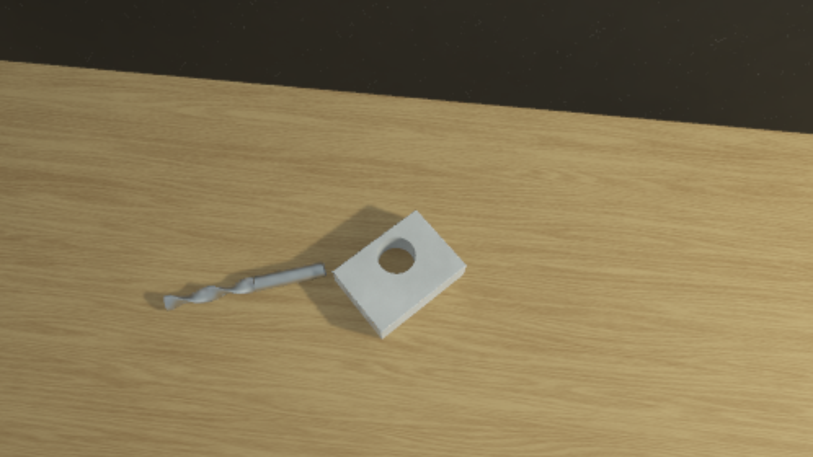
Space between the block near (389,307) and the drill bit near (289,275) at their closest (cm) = 0.7 cm
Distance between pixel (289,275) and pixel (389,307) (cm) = 8.1 cm
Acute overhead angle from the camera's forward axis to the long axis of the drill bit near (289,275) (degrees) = 73 deg
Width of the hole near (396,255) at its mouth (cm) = 2.9 cm
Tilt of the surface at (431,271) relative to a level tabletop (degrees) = 0 deg
